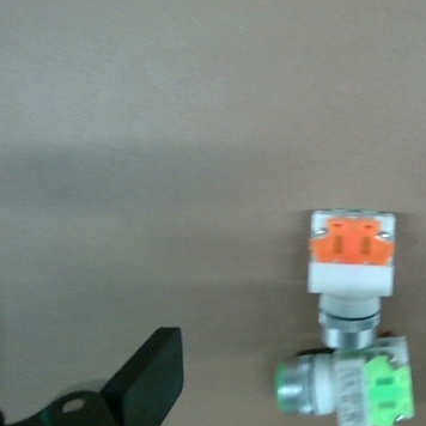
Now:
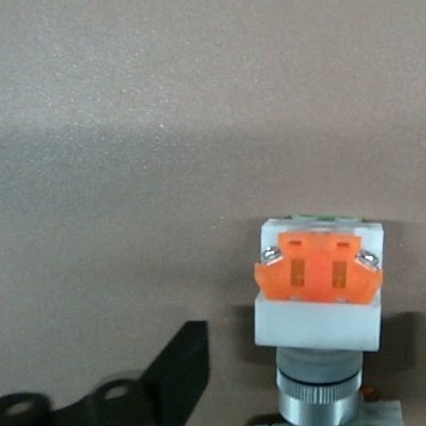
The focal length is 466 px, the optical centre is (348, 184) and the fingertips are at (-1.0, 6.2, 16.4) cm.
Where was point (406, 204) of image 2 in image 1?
[409, 201]
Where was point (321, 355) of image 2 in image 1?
[352, 300]
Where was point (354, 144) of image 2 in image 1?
[372, 160]
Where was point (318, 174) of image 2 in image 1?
[348, 180]
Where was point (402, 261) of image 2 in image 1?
[406, 241]
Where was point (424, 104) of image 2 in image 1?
[421, 133]
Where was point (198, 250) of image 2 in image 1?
[262, 230]
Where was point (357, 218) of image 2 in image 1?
[375, 210]
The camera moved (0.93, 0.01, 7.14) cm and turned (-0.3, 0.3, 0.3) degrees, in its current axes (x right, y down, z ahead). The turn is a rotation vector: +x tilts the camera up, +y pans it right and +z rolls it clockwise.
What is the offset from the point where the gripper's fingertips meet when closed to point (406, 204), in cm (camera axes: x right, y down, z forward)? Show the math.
In image 1: (409, 201)
Lens distortion: small
Corrected for the turn = (409, 201) rotated by (0.3, -0.3, -0.3) degrees = (407, 198)
Shift in y = 198 - 204 = -6 px, too small to triangulate
Depth ≈ 15.7 cm
Right of the camera = (x - centre x) × depth / focal length = (406 - 348) × 15.7 / 466 = 2.0 cm
Down from the camera = (y - centre y) × depth / focal length = (204 - 184) × 15.7 / 466 = 0.7 cm
Offset = (right, down, depth) - fingertips = (2.0, 0.7, 15.7) - (-1.0, 6.2, 16.4) = (3.0, -5.5, -0.7) cm
Between the fingers? no
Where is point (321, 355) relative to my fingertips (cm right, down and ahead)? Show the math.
In image 1: (352, 300)
Lens distortion: small
Corrected for the turn = (352, 300) rotated by (0.3, -0.3, -0.3) degrees = (350, 297)
Shift in y = 297 - 355 = -58 px
Pixels from centre = 297 - 184 = 113 px
Depth = (focal length × move down - pixels from centre × move ahead) / shift = (466 × 0.01 - 113 × 7.14) / (-58) = (4.66 - 806.82) / (-58) = -802.16 / (-58) = 13.8 cm
Right of the camera = (x - centre x) × depth / focal length = (321 - 348) × 13.8 / 466 = -0.8 cm
Down from the camera = (y - centre y) × depth / focal length = (355 - 184) × 13.8 / 466 = 5.1 cm
Offset = (right, down, depth) - fingertips = (-0.8, 5.1, 13.8) - (-1.0, 6.2, 16.4) = (0.2, -1.1, -2.6) cm
Between the fingers? maybe
